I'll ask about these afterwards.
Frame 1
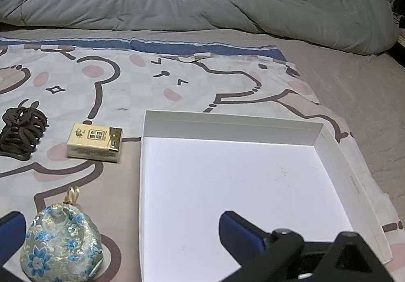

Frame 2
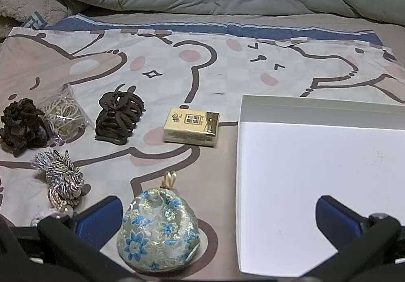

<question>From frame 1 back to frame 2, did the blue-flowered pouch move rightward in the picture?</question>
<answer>yes</answer>
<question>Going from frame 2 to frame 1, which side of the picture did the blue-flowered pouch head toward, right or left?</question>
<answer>left</answer>
